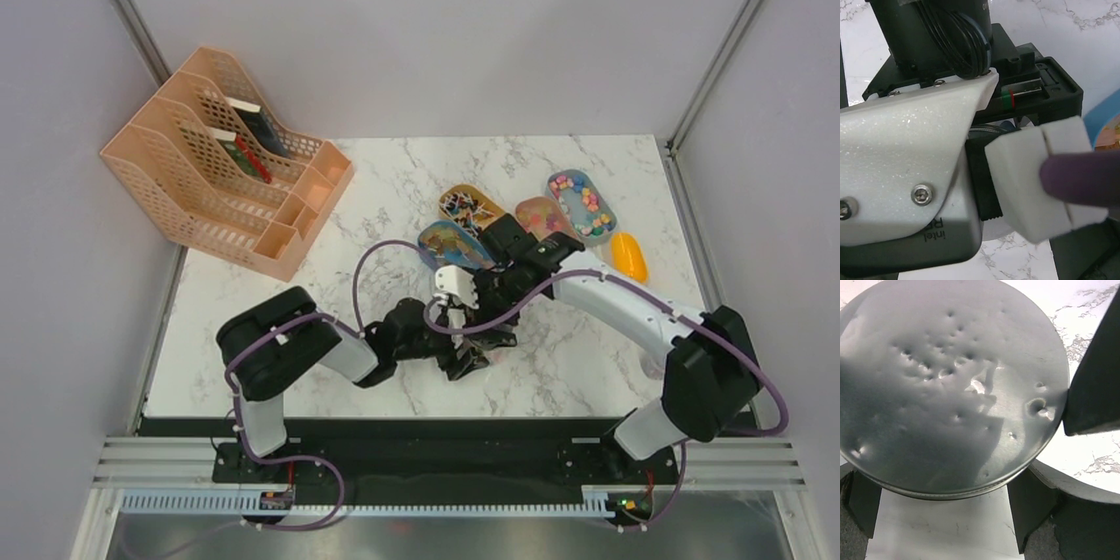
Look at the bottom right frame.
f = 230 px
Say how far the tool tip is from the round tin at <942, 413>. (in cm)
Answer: 8.0 centimeters.
